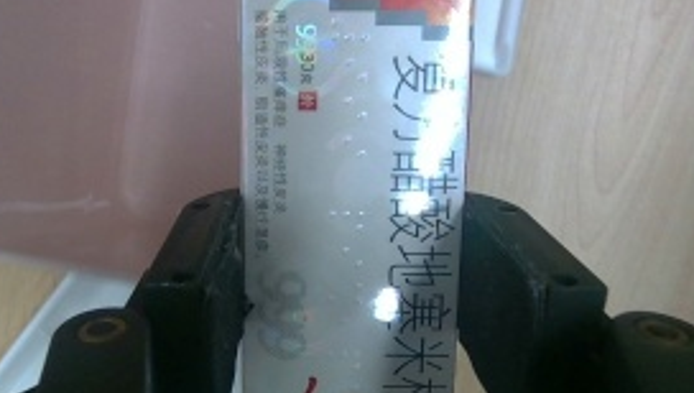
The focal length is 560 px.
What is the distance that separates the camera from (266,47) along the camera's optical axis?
94 mm

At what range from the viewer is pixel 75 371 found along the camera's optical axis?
6.1 cm

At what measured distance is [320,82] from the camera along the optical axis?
0.312ft

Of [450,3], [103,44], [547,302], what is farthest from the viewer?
[103,44]

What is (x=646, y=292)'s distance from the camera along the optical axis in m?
0.288

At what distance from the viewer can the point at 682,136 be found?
0.939ft

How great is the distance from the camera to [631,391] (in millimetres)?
63

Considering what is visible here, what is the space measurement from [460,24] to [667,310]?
0.253 metres

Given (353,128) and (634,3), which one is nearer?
(353,128)

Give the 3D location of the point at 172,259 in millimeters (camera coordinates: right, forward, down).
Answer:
(-25, 78, 9)

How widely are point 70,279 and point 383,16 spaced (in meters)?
0.275

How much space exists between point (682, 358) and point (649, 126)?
251mm

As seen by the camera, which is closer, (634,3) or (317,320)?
(317,320)

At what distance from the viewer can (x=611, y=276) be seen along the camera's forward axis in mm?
289

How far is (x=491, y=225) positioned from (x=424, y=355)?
0.087 feet

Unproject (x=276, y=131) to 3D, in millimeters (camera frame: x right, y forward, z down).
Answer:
(-12, 96, -11)

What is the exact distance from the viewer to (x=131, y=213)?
0.301 metres
